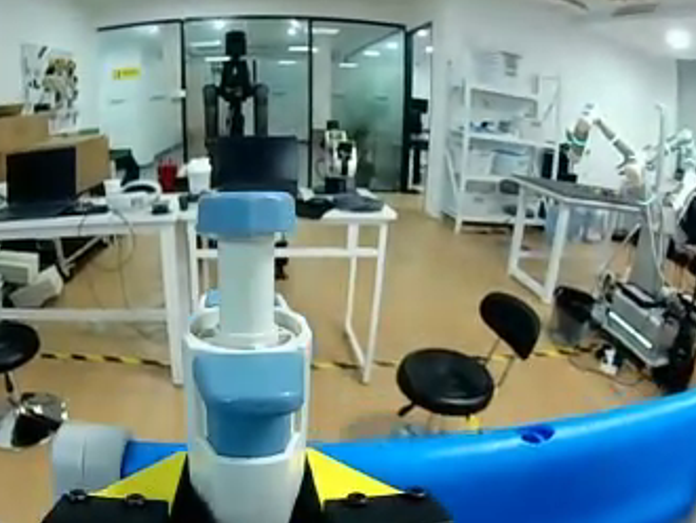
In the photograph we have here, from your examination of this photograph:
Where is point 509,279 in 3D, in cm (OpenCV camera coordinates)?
(123.3, 11.9, 324.9)

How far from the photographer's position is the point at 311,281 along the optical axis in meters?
2.935

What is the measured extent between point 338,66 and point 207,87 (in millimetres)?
3067

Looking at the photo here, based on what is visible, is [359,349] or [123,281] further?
[123,281]

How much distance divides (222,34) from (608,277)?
487.7 centimetres

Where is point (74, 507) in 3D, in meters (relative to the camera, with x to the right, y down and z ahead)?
(-0.050, 0.048, 0.065)

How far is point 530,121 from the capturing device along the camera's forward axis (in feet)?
14.362

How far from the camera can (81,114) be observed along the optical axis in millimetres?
4160

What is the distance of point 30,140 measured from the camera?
8.693ft

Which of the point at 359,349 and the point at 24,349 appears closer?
the point at 24,349

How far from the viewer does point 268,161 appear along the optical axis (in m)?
1.920

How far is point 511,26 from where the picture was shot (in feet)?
13.461

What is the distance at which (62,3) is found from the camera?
3.398 metres

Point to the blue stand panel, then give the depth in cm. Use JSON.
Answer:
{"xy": [538, 488], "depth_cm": 12.8}

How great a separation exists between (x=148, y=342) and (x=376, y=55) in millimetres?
4723

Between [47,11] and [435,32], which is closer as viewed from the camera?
[47,11]

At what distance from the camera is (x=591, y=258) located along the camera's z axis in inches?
156.01

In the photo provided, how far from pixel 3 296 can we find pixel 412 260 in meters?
2.869
